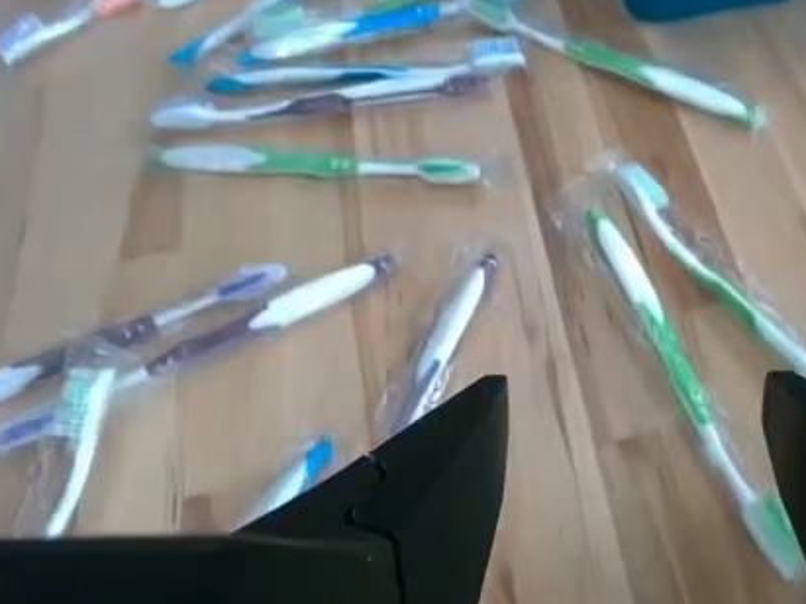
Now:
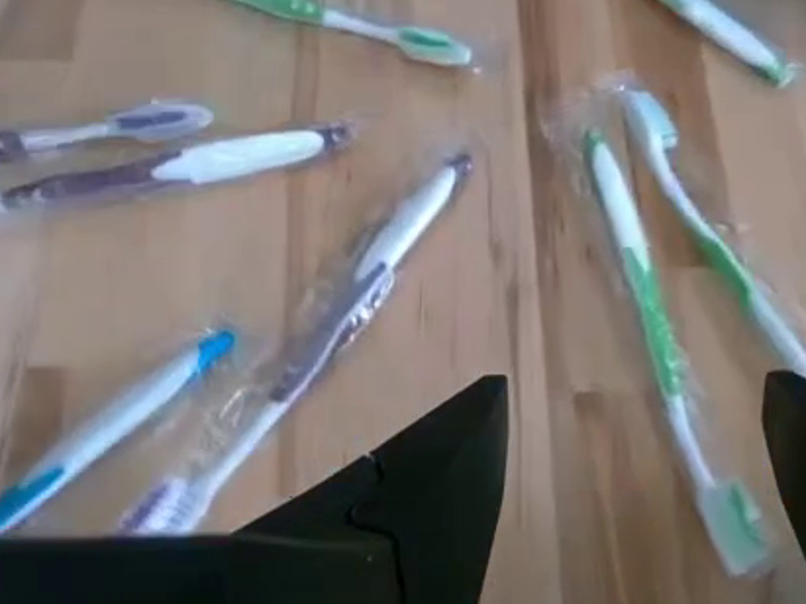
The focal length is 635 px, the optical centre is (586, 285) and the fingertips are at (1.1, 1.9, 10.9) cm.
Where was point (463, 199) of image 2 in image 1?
[495, 292]
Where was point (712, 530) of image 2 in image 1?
[760, 540]
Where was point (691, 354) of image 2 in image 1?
[713, 385]
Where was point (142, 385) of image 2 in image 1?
[268, 496]
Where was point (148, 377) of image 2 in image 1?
[271, 489]
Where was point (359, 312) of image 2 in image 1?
[425, 405]
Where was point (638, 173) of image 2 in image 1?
[640, 236]
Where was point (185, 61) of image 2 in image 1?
[259, 230]
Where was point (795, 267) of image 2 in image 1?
[799, 288]
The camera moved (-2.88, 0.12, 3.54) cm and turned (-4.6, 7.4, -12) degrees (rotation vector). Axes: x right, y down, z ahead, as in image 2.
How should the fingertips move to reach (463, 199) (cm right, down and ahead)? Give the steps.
In image 1: (495, 292)
Lens distortion: small
Without the rotation = (495, 292) rotated by (4.6, -7.4, 12) degrees = (415, 212)
Parallax in x = 415 - 463 = -48 px
Pixels from centre = 415 - 586 = -171 px
Depth = (focal length · move right - pixels from centre · move ahead) / parallax = (635 · (-2.88) - (-171) · 3.54) / (-48) = (-1828.8 - (-605.34)) / (-48) = -1223.46 / (-48) = 25.5 cm
Right of the camera = (x - centre x) · depth / focal length = (463 - 586) · 25.5 / 635 = -4.9 cm
Down from the camera = (y - centre y) · depth / focal length = (199 - 285) · 25.5 / 635 = -3.5 cm
From the fingertips = (right, down, depth) - fingertips = (-4.9, -3.5, 25.5) - (1.1, 1.9, 10.9) = (-6.0, -5.4, 14.6) cm
Between the fingers? no
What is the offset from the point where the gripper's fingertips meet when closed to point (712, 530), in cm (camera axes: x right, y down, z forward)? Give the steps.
In image 1: (760, 540)
Lens distortion: small
Without the rotation = (760, 540) rotated by (4.6, -7.4, 12) degrees = (623, 499)
Parallax in x = 623 - 712 = -89 px
Pixels from centre = 623 - 586 = 37 px
Depth = (focal length · move right - pixels from centre · move ahead) / parallax = (635 · (-2.88) - 37 · 3.54) / (-89) = (-1828.8 - 130.98) / (-89) = -1959.78 / (-89) = 22.0 cm
Right of the camera = (x - centre x) · depth / focal length = (712 - 586) · 22.0 / 635 = 4.4 cm
Down from the camera = (y - centre y) · depth / focal length = (530 - 285) · 22.0 / 635 = 8.5 cm
From the fingertips = (right, down, depth) - fingertips = (4.4, 8.5, 22.0) - (1.1, 1.9, 10.9) = (3.3, 6.6, 11.1) cm
Between the fingers? no
